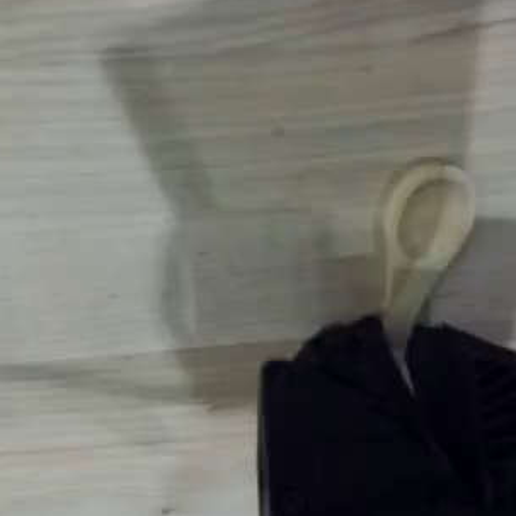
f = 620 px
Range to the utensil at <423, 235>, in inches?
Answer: 7.2
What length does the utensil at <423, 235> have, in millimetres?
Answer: 51
